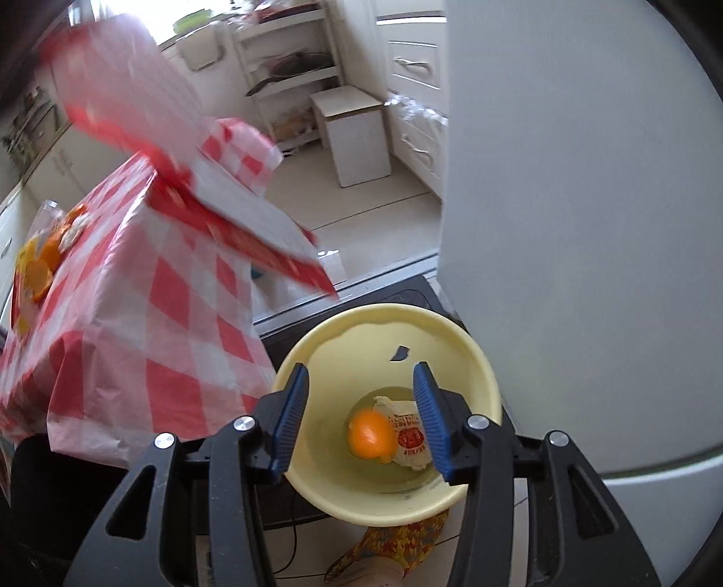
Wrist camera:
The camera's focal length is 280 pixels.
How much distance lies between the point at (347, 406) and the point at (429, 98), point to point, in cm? About 61 centimeters.
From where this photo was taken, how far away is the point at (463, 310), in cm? About 41 centimeters.
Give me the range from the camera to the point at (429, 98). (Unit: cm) About 45 centimeters.
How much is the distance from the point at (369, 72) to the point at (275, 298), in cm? About 74 centimeters.
